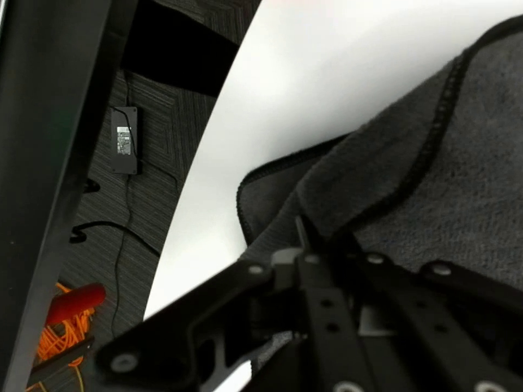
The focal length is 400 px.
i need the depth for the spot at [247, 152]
24 cm

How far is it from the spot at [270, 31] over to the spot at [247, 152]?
7 cm

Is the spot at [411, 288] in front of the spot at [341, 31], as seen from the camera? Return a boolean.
true

